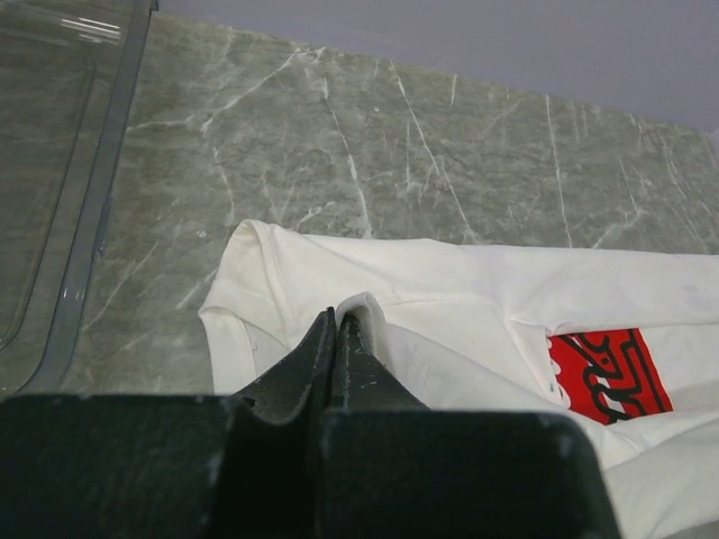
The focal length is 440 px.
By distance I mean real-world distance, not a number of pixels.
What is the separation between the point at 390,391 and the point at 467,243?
1.239ft

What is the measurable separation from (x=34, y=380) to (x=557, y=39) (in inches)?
25.44

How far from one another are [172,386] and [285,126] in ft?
0.89

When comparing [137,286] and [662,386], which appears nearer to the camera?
[137,286]

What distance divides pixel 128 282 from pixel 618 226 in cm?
53.2

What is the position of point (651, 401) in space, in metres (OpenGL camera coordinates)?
(0.279, -0.123, -0.414)

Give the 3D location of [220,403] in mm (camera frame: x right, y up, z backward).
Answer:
(-11, -11, -37)

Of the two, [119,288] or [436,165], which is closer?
[119,288]

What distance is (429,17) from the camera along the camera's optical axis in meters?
0.51

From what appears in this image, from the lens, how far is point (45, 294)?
0.29 meters

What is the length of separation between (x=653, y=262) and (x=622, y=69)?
0.29 metres

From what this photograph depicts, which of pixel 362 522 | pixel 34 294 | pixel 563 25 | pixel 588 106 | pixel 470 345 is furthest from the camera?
pixel 588 106

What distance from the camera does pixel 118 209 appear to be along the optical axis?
34.2cm

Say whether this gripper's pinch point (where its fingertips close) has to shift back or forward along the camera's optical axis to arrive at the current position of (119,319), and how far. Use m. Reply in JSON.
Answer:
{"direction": "forward", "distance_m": 0.155}

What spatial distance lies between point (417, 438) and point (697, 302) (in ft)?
2.00

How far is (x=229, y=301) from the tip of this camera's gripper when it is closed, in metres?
0.19

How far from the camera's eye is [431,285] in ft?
1.26

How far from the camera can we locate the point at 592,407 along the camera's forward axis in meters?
0.39

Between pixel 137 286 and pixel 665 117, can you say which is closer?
pixel 137 286

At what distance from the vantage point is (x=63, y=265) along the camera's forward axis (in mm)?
308

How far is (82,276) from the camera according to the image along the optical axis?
30.8 cm

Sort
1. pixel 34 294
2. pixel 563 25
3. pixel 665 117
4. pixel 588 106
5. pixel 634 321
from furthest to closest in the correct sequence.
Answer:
pixel 665 117
pixel 588 106
pixel 563 25
pixel 634 321
pixel 34 294

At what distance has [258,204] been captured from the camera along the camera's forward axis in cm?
38.5

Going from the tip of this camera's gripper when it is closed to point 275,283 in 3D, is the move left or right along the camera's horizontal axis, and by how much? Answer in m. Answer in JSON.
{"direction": "left", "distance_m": 0.058}

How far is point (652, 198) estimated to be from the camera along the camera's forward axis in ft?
1.91

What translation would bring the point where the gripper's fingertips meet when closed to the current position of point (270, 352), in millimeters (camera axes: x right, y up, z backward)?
(-58, -41, -174)

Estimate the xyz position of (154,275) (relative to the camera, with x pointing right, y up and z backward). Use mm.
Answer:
(-152, -2, -327)
